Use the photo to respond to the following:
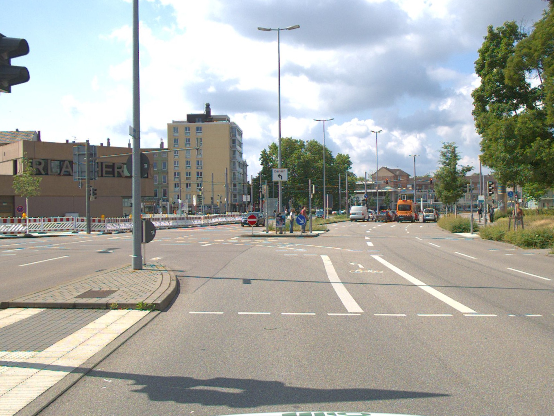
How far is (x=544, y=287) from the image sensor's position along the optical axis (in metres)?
11.6

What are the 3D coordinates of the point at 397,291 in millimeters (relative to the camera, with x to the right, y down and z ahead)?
(2389, 1581, 10999)

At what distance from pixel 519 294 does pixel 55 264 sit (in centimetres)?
1230

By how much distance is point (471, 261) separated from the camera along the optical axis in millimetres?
17394

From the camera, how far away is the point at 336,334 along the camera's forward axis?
23.6 ft

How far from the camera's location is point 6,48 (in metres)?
5.71

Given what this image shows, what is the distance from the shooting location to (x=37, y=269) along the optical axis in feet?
49.2

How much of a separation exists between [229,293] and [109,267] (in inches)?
231

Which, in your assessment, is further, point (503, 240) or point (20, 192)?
point (20, 192)

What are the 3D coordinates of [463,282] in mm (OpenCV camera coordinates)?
(4202, 1591, 12480)

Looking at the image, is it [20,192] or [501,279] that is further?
[20,192]

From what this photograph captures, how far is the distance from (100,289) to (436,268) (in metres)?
9.33

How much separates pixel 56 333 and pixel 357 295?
548 cm

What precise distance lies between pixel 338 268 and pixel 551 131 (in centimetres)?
3884

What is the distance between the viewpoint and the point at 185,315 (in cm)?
838

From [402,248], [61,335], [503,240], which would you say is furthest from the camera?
[503,240]

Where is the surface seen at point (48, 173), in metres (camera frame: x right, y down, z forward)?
(-20.70, -2.97, 51.57)

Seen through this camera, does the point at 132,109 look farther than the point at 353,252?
No

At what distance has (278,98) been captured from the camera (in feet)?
113

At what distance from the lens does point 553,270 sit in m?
15.0

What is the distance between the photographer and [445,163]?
150 feet

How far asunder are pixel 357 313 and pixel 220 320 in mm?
2143

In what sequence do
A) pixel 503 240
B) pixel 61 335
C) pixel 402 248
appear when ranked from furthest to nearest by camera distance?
pixel 503 240 > pixel 402 248 > pixel 61 335
